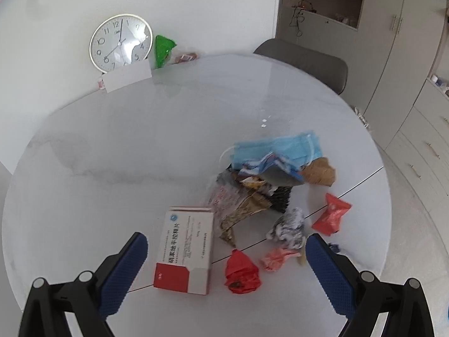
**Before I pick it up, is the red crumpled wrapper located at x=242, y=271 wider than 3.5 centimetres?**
yes

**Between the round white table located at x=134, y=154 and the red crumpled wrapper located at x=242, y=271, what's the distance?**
~32.2 centimetres

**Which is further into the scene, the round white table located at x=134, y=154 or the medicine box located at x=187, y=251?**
the round white table

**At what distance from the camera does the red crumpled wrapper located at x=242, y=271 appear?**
~24.4 centimetres

